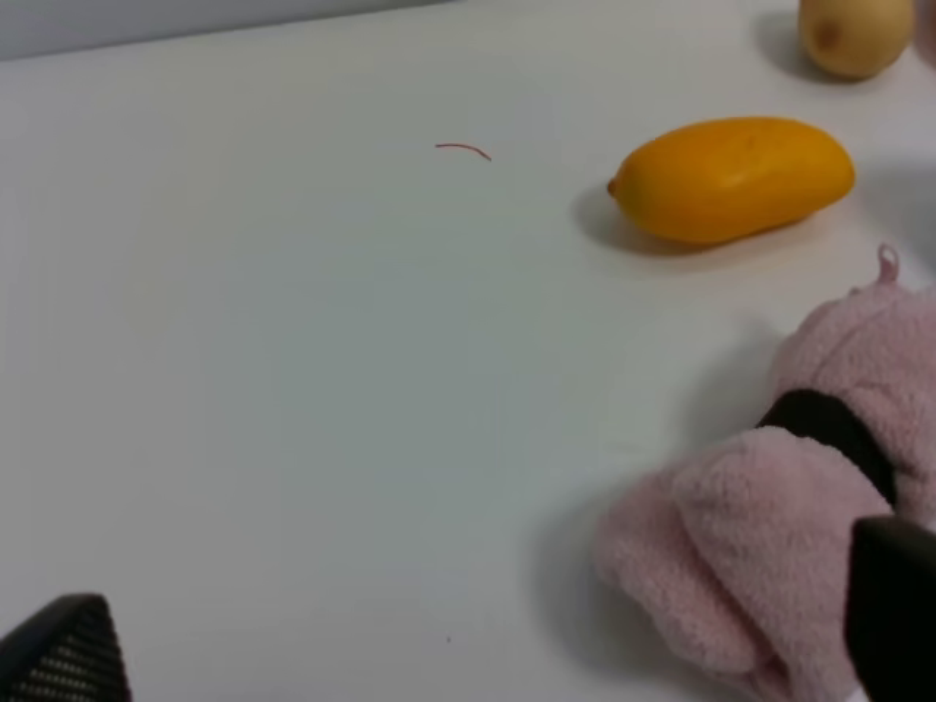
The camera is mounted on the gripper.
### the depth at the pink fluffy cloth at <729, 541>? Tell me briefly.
The depth of the pink fluffy cloth at <729, 541> is 26.8 centimeters.

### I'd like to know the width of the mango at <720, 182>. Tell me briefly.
From the image, the width of the mango at <720, 182> is estimated at 5.7 centimeters.

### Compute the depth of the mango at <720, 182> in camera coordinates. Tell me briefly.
From where the picture was taken, the mango at <720, 182> is about 41.7 centimeters away.

